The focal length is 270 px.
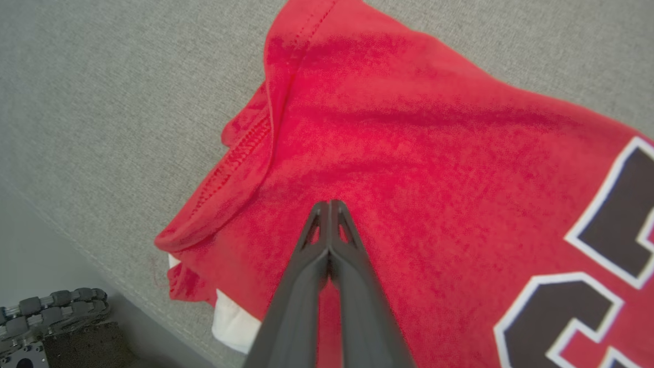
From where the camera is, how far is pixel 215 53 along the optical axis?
166 millimetres

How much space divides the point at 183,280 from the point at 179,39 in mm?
147

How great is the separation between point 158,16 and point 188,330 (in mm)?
199

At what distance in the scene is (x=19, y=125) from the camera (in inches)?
6.80

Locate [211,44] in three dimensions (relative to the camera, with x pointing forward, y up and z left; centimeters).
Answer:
(16.7, 8.7, 7.2)

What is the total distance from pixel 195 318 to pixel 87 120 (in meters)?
0.142

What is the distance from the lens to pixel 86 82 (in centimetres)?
16.9

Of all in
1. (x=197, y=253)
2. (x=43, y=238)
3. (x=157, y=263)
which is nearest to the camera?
(x=197, y=253)

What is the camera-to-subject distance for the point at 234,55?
0.539ft

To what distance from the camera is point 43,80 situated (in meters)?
0.173

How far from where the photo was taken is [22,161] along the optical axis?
0.564 feet

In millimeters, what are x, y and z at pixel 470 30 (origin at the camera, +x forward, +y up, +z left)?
(164, 91, -86)

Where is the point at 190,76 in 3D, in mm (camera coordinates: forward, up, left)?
(164, 66, 83)

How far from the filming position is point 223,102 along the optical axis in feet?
0.521

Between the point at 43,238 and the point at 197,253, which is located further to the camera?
the point at 43,238

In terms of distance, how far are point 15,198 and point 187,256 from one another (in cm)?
15.9

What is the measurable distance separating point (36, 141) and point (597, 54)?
36.1 cm

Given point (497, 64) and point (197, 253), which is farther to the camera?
point (497, 64)

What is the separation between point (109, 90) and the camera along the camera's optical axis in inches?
6.56

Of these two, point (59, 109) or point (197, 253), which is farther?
point (59, 109)

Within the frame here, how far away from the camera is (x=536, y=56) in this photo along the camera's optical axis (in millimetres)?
159

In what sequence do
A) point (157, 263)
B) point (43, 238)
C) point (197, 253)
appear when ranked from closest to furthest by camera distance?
point (197, 253)
point (157, 263)
point (43, 238)

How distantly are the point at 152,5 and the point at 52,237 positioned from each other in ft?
0.560
